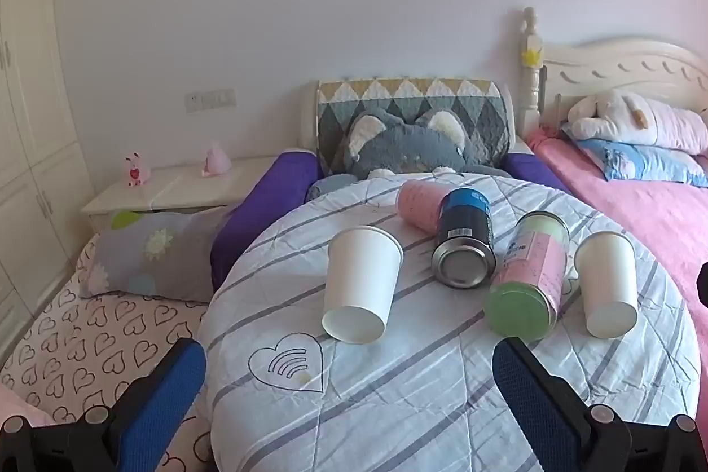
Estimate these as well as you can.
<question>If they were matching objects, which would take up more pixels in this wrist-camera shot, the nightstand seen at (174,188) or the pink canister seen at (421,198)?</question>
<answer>The pink canister</answer>
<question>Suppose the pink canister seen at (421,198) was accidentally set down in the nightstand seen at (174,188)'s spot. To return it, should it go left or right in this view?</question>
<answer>Right</answer>
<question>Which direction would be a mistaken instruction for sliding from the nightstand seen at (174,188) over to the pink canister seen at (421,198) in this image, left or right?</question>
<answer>Left</answer>
